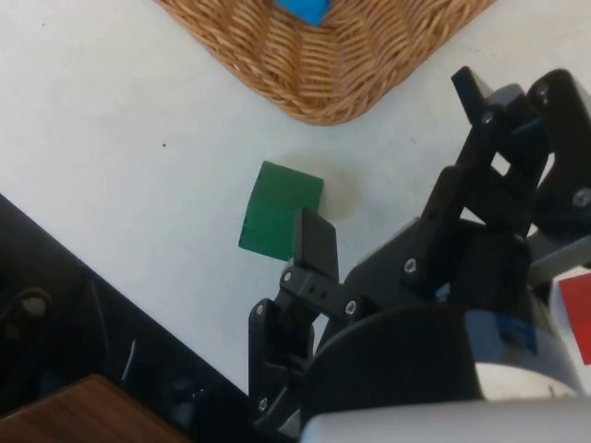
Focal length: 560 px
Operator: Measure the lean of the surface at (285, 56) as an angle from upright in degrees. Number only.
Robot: 22
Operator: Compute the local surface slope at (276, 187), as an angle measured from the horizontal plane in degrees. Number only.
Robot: 88
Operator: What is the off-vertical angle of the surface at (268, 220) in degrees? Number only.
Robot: 87
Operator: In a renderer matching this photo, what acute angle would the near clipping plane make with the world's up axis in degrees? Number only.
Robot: 51
